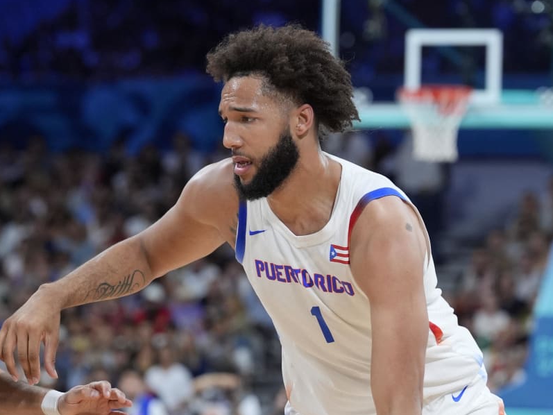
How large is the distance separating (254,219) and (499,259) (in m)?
16.2

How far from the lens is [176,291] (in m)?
25.0

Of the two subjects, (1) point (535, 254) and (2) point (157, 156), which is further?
(2) point (157, 156)

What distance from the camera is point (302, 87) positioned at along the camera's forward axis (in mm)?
7286

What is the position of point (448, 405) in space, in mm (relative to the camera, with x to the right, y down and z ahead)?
(638, 734, 7338)

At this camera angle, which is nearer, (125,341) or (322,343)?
(322,343)

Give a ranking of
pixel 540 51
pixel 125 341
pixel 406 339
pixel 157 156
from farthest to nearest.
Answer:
pixel 157 156, pixel 125 341, pixel 540 51, pixel 406 339

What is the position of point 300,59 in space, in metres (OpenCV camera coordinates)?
(0.09, -0.55, 7.30)

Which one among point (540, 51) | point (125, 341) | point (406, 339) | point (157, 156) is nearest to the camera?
point (406, 339)

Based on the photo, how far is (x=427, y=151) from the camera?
58.7ft

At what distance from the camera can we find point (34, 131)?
3195 centimetres

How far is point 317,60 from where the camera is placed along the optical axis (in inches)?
292

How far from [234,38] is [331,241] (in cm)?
98

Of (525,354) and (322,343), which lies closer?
(322,343)

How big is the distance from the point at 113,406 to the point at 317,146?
130 cm

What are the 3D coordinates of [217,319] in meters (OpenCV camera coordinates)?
(-0.71, 1.35, 23.84)

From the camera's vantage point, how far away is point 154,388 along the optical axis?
20755mm

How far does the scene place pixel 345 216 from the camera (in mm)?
7096

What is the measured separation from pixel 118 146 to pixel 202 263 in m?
5.30

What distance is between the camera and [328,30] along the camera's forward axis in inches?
735

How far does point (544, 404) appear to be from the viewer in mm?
17490

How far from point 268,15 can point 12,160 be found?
4819mm

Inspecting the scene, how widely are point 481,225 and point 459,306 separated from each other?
6785 millimetres
